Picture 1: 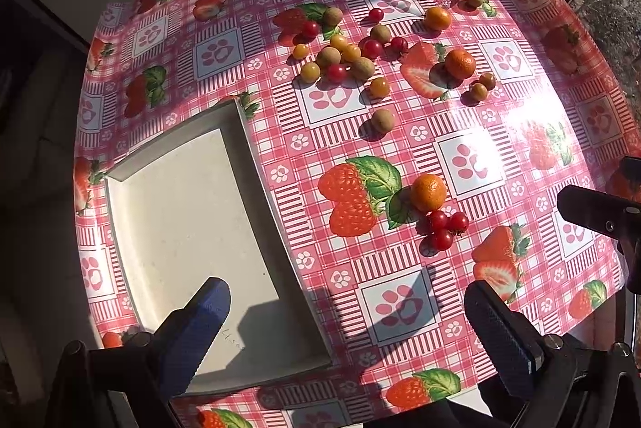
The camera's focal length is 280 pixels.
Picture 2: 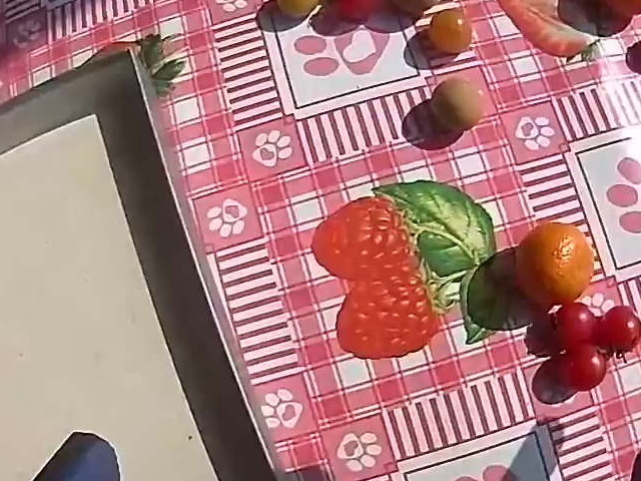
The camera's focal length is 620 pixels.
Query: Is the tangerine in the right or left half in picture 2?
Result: Right.
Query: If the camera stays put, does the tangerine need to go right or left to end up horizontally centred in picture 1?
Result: Left.
